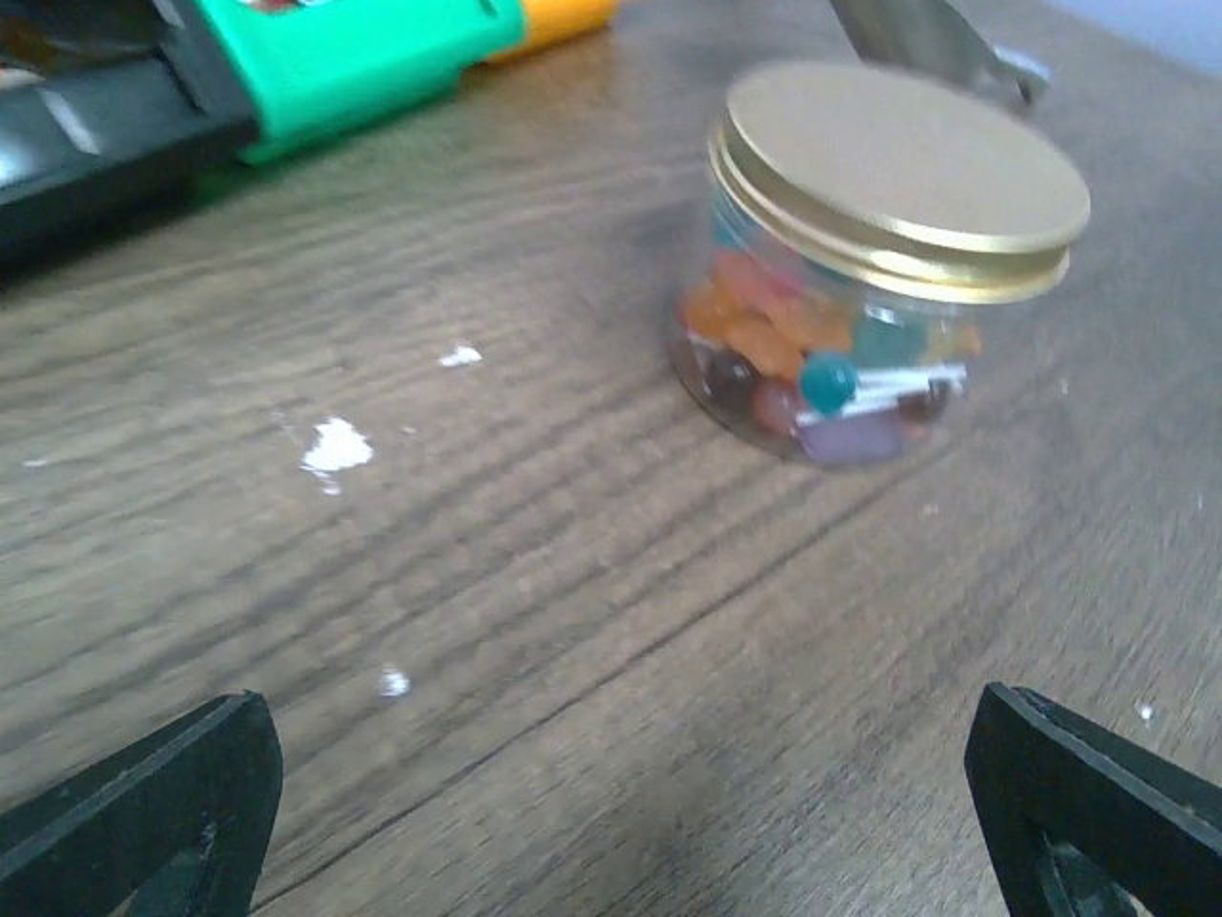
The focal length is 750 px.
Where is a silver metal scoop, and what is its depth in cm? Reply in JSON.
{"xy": [875, 33], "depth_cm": 33.1}
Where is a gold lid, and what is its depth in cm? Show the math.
Pixel: (884, 172)
Opposite edges: (727, 115), (1069, 246)
Span in the image = sqrt((1069 - 727)**2 + (246 - 115)**2) = 366 px
Real span ~ 7.5 cm
Distance = focal length * real span / span in the image = 750 * 7.5 / 366 = 15.4 cm
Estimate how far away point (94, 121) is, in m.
0.173
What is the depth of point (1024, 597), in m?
0.174
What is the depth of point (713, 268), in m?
0.183
